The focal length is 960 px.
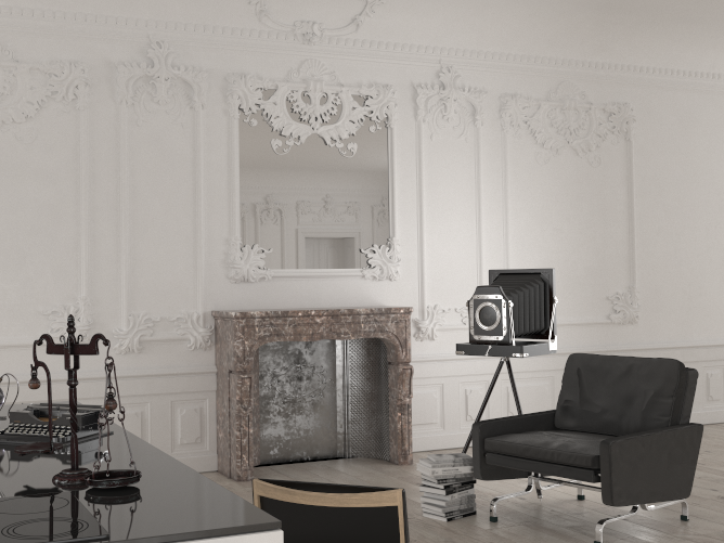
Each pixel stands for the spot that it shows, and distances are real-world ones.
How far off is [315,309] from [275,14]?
2.38 metres

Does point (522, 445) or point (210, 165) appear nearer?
point (522, 445)

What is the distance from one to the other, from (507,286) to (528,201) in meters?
2.25

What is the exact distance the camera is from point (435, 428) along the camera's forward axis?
326 inches

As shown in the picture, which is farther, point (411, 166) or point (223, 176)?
point (411, 166)

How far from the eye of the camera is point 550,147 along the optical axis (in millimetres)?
8884

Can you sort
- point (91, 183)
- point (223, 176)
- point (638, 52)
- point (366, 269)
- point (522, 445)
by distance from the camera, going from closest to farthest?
point (522, 445) → point (91, 183) → point (223, 176) → point (366, 269) → point (638, 52)

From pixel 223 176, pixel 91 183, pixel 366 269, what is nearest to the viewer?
pixel 91 183

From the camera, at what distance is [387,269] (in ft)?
26.4

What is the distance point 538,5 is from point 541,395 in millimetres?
3426

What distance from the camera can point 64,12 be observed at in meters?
6.87

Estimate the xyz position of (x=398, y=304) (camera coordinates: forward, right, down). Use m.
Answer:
(8.14, 0.30, 0.27)

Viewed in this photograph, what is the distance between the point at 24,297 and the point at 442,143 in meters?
3.75

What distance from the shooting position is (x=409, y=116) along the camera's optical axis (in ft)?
26.9

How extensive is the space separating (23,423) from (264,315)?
3576 millimetres

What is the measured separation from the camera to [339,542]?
10.8ft

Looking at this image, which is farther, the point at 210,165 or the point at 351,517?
the point at 210,165

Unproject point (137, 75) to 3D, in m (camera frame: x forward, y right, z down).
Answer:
(7.10, -1.70, -1.48)

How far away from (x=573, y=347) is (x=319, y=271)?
8.74 feet

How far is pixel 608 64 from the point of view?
9.19m

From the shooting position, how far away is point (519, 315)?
6599 millimetres

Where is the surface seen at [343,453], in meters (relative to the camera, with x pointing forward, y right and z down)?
(7.97, -0.16, 1.50)

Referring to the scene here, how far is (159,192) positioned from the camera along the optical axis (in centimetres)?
720
